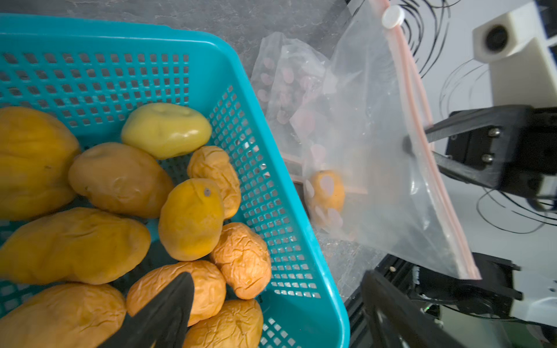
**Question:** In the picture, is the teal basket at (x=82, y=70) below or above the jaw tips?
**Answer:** above

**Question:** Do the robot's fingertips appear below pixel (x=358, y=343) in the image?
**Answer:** no

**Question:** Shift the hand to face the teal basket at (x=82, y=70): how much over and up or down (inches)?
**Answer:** left by 6.8; up by 3.5

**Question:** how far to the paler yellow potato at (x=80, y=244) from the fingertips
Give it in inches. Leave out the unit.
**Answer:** 6.5

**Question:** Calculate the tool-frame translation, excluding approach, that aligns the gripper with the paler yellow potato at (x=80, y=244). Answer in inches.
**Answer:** left by 6.1; down by 1.0

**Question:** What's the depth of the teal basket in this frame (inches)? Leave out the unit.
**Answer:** 6.8

